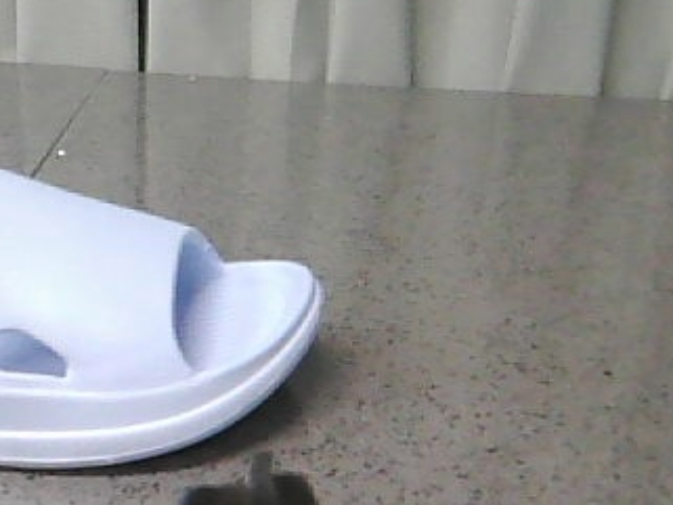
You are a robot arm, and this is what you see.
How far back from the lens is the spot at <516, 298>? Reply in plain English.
The camera is separated from the spot at <516, 298> by 0.420 m.
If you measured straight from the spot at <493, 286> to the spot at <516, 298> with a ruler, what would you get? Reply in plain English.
In the real scene, the spot at <493, 286> and the spot at <516, 298> are separated by 0.014 m, point to point.
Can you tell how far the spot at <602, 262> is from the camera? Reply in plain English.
The distance from the camera to the spot at <602, 262> is 0.464 m.
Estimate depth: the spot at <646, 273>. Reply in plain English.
Seen from the camera, the spot at <646, 273> lies at a depth of 0.458 m.
